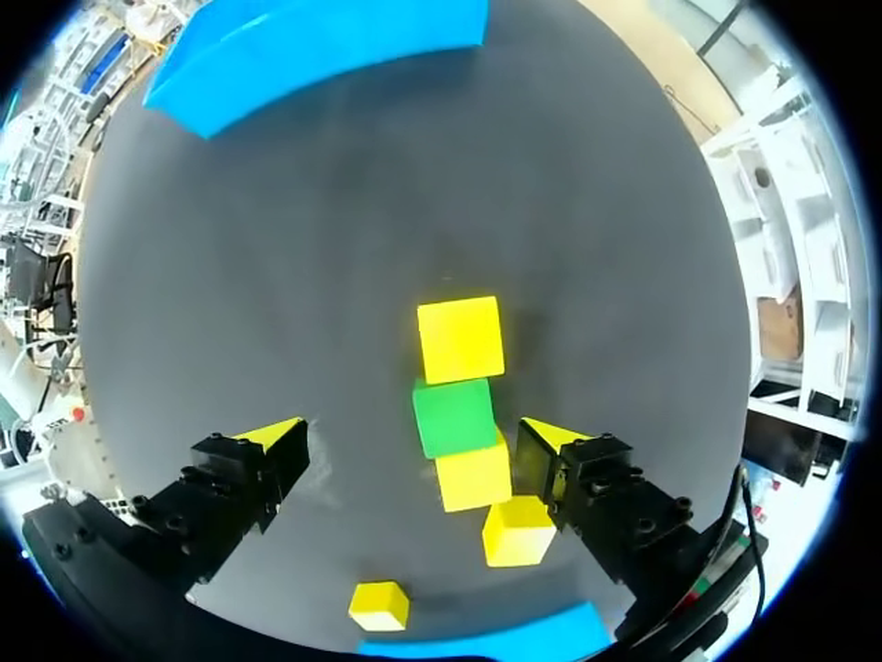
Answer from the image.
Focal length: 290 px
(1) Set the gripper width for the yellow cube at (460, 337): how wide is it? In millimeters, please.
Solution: It measures about 28 millimeters.
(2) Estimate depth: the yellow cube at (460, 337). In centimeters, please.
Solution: I'd estimate 10.2 centimeters.
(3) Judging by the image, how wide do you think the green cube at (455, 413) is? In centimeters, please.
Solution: Probably around 2.7 centimeters.
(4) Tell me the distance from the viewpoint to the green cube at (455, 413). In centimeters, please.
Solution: 10.3 centimeters, roughly.
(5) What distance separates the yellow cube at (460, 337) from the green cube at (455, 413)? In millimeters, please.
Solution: My estimate is 28 millimeters.
